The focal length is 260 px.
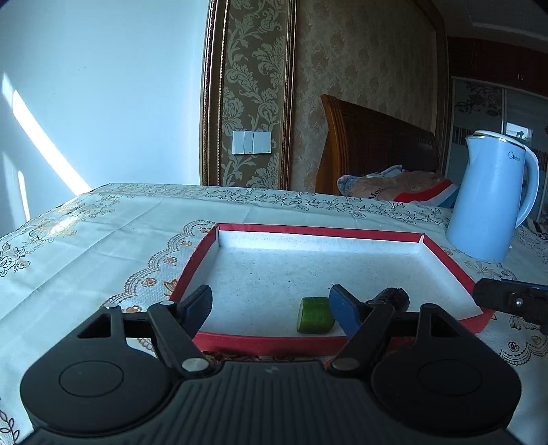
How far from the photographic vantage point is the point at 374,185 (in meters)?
1.111

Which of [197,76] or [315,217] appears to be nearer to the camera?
[315,217]

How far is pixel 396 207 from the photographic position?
0.600 metres

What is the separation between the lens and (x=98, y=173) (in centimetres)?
72.5

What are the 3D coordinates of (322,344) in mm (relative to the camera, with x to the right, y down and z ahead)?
(38, 86, 172)

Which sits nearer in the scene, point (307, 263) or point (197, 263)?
point (197, 263)

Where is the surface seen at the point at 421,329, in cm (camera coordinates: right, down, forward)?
(5.1, 3.4, 7.1)

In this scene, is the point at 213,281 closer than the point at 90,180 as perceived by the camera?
Yes

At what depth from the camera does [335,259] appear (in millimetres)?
336

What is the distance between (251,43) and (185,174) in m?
0.574

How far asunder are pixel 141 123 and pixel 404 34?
2.150 metres

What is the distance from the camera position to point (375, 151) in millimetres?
1399

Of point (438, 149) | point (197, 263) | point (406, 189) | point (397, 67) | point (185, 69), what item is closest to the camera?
point (197, 263)

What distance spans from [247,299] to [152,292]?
10.4 centimetres

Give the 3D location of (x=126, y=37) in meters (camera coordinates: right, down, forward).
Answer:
(-0.496, -0.651, 0.588)

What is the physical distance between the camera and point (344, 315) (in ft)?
0.391

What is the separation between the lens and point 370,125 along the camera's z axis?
135.4 cm

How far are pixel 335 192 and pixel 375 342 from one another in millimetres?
1211

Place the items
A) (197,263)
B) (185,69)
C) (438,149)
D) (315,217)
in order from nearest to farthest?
(197,263)
(315,217)
(185,69)
(438,149)

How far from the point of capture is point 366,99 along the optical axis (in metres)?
1.395

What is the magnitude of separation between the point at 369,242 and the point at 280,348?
23.3cm

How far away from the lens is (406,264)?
0.327 metres

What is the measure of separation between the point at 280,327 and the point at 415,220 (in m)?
0.447
